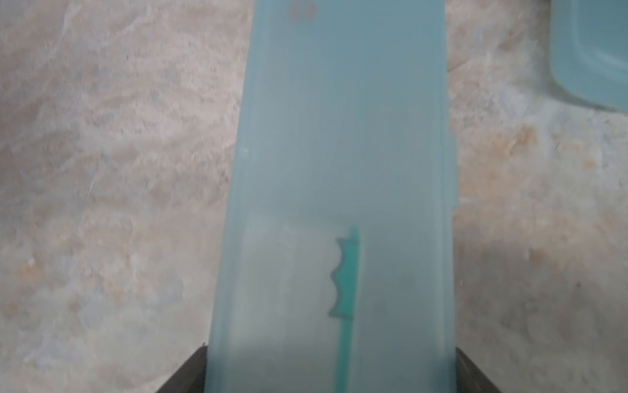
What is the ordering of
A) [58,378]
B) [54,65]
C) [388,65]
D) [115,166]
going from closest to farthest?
[388,65]
[58,378]
[115,166]
[54,65]

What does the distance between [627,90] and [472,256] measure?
10.4 centimetres

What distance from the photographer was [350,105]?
10.0 centimetres

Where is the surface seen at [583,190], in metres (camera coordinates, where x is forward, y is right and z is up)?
(0.146, 0.147, 0.003)

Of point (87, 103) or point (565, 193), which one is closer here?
point (565, 193)

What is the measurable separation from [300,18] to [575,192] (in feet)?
0.540

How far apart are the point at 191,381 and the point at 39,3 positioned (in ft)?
0.978

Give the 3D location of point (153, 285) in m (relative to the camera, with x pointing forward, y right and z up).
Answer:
(0.158, -0.087, -0.045)

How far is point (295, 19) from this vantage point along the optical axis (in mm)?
108

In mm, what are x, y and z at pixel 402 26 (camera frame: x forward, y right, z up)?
(107, 35, 62)

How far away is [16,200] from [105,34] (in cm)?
12.0

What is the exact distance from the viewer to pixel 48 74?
0.207 metres

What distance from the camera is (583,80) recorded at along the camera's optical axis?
0.131 m

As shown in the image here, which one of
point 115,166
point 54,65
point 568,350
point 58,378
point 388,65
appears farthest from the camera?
point 54,65

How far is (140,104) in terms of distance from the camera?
0.192 meters

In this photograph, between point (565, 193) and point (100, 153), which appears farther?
point (100, 153)

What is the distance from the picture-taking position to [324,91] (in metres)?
0.102

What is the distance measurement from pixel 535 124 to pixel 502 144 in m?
0.024

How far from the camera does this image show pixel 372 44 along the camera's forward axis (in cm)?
10.5

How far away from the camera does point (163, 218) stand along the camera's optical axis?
6.63 inches

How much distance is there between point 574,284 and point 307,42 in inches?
6.56

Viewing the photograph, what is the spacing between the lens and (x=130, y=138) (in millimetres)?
186
